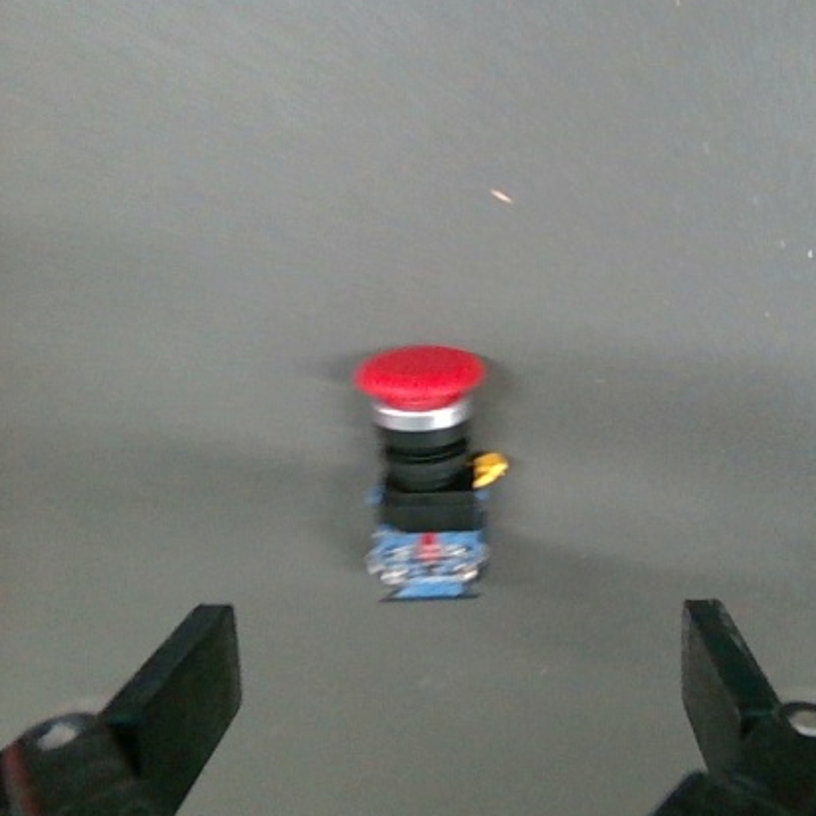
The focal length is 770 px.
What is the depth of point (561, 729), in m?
0.293
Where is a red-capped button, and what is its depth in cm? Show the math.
Position in the image: (428, 375)
Opposite edges: (355, 379), (482, 379)
Apparent size = 482 - 355 = 127 px
Physical size ≈ 3.9 cm
Distance from the camera = focal length × physical size / apparent size = 770 × 3.9 / 127 = 23.6 cm
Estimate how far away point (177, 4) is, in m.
0.227
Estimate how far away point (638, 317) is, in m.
0.254
